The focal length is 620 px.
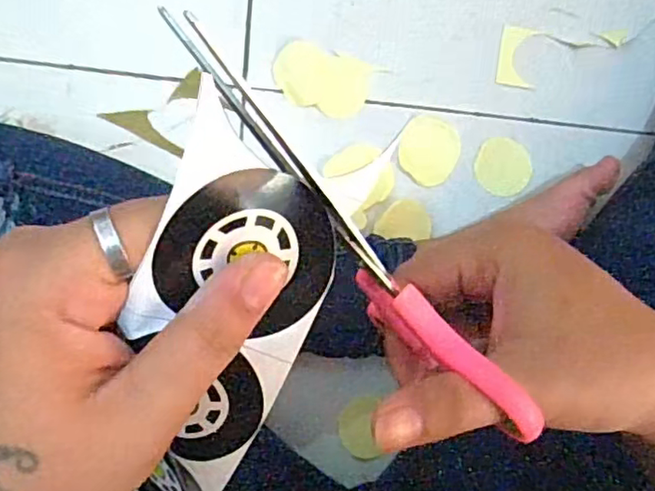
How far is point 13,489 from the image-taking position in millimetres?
147

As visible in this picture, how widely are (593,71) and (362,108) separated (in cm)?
20.2

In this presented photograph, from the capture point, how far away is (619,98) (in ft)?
1.706

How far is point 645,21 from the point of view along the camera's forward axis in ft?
1.706

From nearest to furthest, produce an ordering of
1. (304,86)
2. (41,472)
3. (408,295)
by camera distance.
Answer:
(41,472) → (408,295) → (304,86)

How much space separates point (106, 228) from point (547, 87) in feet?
1.476

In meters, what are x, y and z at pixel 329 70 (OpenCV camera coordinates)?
(0.002, -0.139, 0.503)

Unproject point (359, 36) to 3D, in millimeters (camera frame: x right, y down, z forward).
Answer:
(27, -167, 507)

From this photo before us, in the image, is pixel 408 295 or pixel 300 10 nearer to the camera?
pixel 408 295

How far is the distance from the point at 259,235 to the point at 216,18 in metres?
0.384

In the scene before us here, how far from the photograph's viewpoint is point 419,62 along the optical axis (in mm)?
510

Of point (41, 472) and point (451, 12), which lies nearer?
point (41, 472)

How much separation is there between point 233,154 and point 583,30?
1.521 ft

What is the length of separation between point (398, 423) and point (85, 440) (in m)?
0.079

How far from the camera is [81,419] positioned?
0.490 ft

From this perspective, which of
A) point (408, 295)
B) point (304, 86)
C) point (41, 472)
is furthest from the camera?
point (304, 86)

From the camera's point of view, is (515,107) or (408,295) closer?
(408,295)

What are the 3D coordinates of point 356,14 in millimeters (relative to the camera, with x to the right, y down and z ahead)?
(24, -184, 508)

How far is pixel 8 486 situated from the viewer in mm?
147

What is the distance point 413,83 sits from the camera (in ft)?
1.666

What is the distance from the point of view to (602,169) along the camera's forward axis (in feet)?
1.470

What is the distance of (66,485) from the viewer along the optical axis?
0.150 meters
